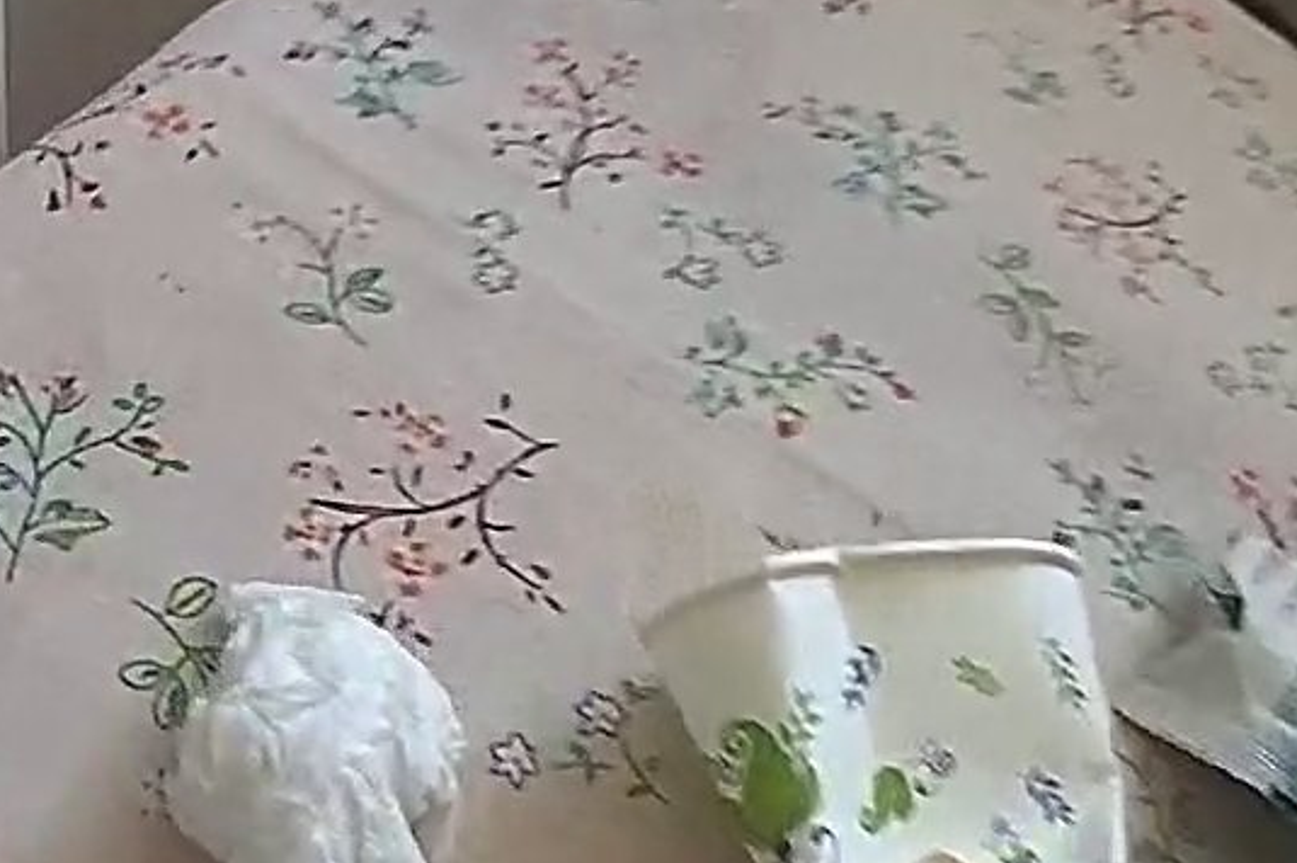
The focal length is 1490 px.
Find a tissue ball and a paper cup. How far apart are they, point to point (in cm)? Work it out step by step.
Tissue ball: at (321, 755), depth: about 21.8 cm
Paper cup: at (927, 779), depth: about 25.4 cm
Gap across the image: about 9.8 cm
Depth gap = 25.4 - 21.8 = 3.6 cm
Straight-line distance = sqrt(gap across the image^2 + depth gap^2) = sqrt(9.8^2 + 3.6^2) = 10.4 cm
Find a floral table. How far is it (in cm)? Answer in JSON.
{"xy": [648, 209], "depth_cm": 32.5}
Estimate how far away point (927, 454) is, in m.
0.32
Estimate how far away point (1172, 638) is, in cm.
31.8
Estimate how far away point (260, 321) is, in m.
0.28
